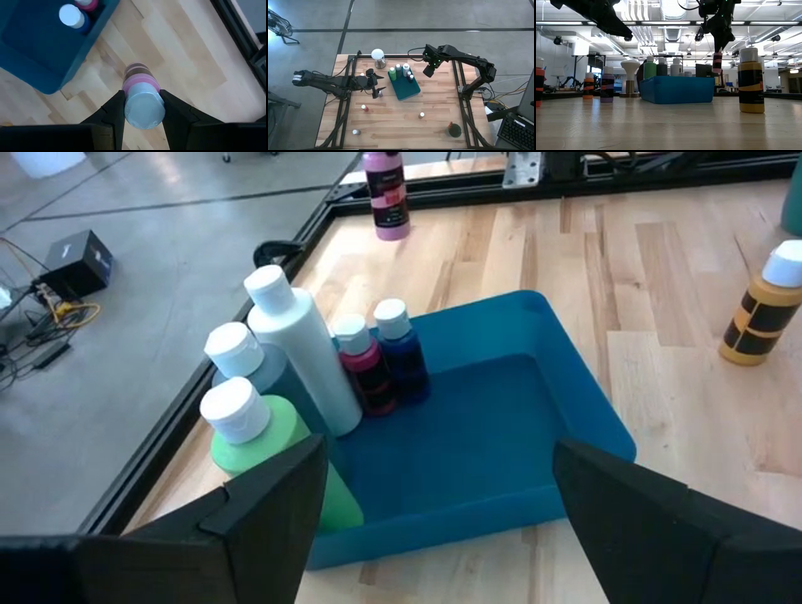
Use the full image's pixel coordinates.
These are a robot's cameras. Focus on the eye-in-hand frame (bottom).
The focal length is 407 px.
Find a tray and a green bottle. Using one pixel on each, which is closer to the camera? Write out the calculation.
Tray: at (503, 423), depth ~ 35.0 cm
Green bottle: at (257, 447), depth ~ 20.6 cm
Comparison: 20.6 < 35.0
Closer: green bottle
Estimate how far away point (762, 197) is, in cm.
48.1
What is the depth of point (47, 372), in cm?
222.0
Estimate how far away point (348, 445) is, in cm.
36.9
